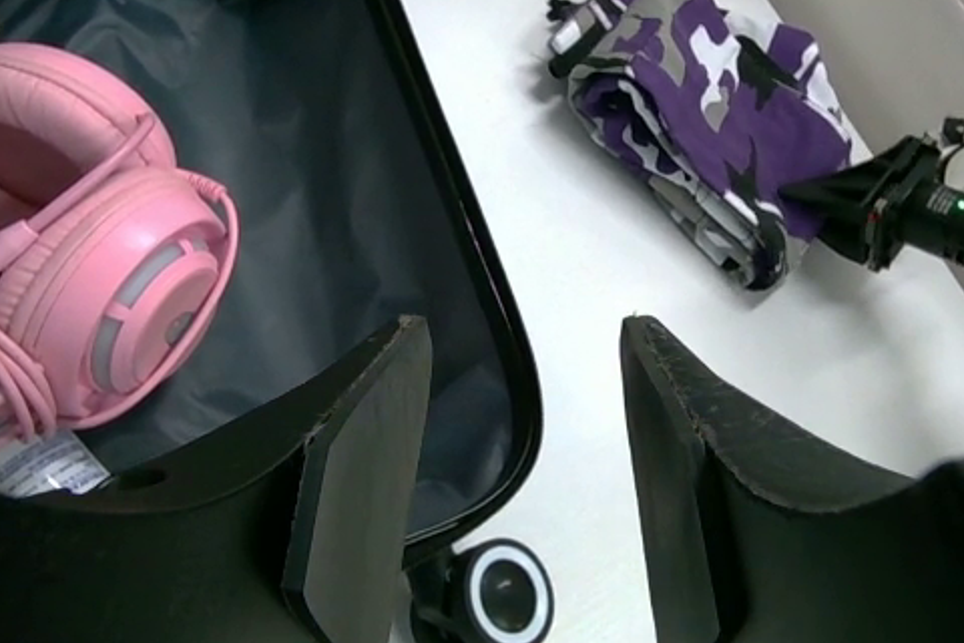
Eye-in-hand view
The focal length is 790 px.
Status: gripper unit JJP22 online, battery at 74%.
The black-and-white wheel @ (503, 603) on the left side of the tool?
yes
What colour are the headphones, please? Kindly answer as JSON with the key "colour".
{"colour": "pink"}
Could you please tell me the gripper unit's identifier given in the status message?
The gripper unit's identifier is JJP22.
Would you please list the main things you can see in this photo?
I can see headphones in an open dark-lined case, a folded patterned cloth, a round wheel-like part, a white surface and black gripper jaws.
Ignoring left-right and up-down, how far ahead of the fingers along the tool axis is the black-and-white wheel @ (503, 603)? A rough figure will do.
19 millimeters
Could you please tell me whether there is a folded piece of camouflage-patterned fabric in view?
Yes, there is.
